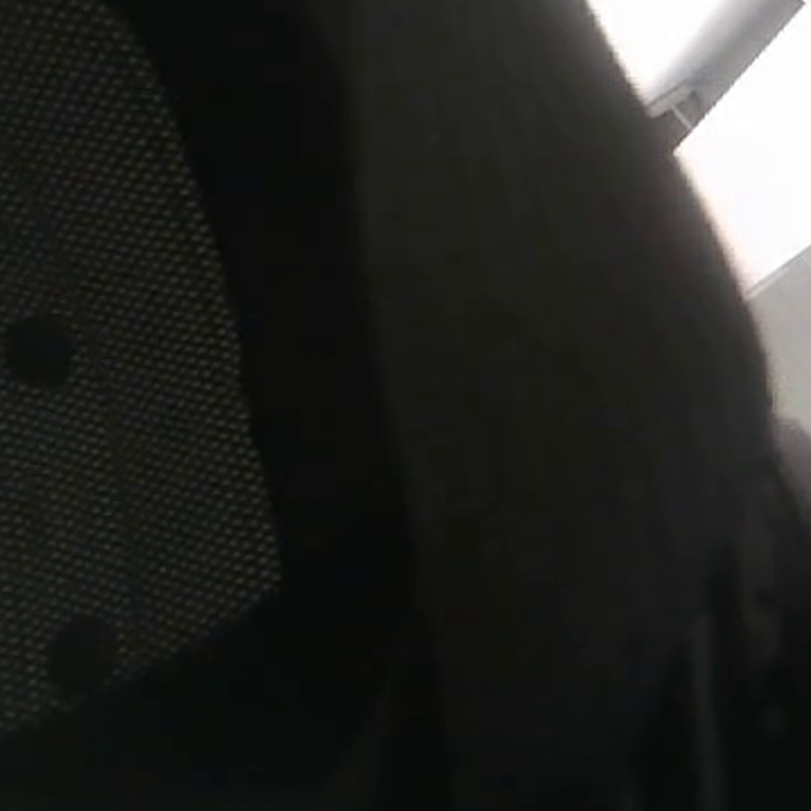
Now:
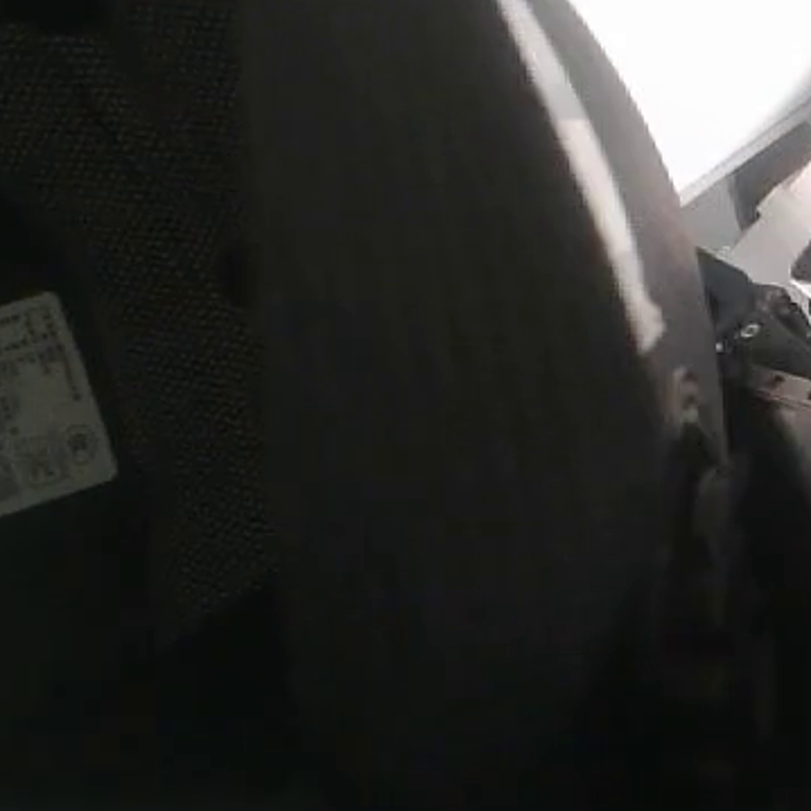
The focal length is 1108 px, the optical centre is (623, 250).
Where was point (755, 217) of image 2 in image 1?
hidden
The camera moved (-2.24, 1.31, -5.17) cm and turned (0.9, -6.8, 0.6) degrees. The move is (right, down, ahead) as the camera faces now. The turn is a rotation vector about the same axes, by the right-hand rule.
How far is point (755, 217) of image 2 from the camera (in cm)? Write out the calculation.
Same point in image 1: hidden, so can't triangulate
Estimated depth ≈ 372.3 cm
